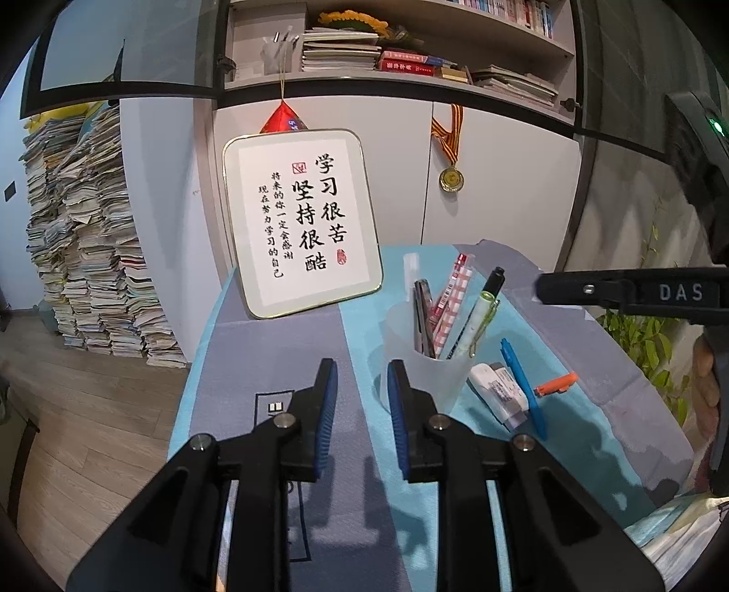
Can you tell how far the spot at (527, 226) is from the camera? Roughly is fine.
75 centimeters
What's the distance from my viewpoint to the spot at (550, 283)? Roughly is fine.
13 centimeters
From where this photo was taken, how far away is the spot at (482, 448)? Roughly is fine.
7 centimeters
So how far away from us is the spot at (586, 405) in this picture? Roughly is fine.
23 centimeters
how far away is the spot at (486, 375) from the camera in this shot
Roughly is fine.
25 centimeters
